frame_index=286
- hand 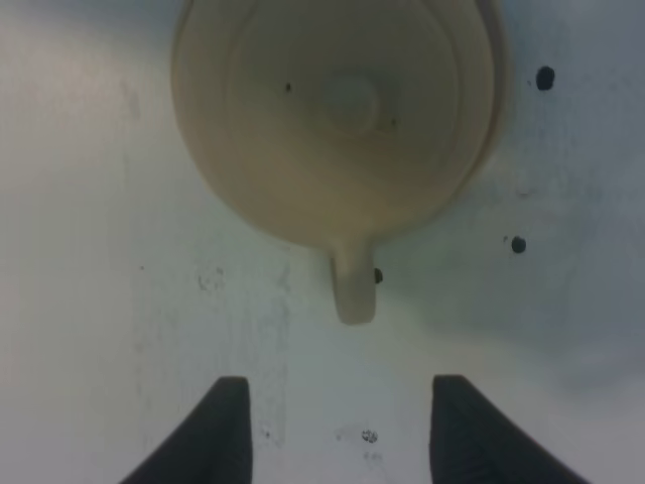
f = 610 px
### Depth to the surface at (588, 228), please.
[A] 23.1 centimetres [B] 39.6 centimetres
A

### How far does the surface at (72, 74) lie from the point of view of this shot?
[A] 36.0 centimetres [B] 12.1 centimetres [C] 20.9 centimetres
C

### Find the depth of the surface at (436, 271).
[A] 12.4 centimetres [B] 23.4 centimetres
B

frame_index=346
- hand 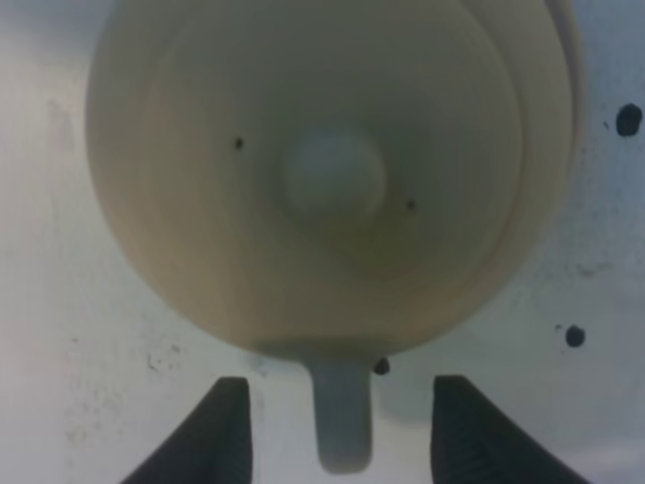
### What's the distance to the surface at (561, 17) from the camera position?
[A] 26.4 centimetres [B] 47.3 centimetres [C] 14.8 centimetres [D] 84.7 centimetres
C

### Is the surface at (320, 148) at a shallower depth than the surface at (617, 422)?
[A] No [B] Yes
B

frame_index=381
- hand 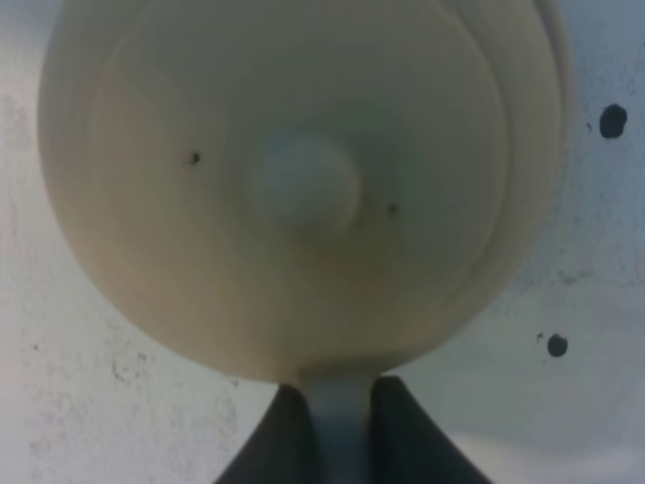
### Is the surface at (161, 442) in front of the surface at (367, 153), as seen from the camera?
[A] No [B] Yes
A

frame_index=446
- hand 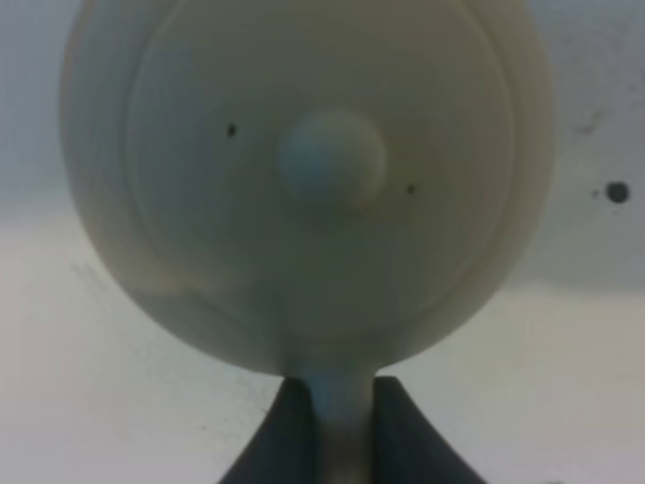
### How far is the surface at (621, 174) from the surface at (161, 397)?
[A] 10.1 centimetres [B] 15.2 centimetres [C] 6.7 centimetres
B

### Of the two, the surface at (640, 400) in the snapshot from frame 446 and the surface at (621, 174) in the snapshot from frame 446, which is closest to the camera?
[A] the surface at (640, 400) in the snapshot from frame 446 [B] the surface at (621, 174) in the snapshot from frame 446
B

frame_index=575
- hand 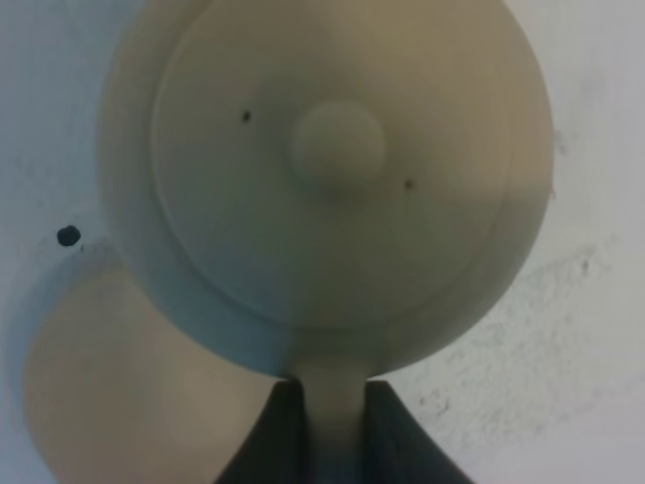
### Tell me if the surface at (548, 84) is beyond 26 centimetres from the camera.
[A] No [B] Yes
A

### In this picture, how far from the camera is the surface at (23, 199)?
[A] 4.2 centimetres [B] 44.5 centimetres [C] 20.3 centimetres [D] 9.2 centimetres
C

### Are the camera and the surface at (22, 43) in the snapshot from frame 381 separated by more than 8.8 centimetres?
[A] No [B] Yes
B

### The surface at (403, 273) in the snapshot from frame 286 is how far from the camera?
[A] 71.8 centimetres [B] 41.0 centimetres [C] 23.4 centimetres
C

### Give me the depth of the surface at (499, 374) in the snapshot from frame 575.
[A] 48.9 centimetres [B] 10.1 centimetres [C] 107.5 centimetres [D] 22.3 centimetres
D

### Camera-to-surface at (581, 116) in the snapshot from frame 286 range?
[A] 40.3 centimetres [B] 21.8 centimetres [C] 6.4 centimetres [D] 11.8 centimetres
B

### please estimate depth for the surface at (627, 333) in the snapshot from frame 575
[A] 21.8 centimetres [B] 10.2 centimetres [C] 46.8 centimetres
A

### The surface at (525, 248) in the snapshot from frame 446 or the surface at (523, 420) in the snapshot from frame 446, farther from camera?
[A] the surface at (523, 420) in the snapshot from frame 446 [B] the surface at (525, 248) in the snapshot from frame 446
A

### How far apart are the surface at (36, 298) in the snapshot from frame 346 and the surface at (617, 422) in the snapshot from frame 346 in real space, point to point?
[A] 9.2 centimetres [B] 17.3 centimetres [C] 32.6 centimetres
B

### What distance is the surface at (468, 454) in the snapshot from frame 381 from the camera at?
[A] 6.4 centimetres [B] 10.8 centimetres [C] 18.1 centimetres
C

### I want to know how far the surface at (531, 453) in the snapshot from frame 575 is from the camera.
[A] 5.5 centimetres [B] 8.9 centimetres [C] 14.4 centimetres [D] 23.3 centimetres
D

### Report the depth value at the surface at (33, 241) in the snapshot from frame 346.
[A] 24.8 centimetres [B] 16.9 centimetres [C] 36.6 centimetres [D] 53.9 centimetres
B

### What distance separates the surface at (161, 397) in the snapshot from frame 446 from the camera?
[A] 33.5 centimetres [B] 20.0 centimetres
B

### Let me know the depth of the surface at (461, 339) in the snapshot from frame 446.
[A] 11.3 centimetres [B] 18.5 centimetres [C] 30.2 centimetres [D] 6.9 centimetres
B

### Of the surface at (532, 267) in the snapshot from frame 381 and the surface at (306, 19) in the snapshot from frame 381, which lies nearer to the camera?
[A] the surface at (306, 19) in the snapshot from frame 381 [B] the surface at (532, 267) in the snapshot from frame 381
A

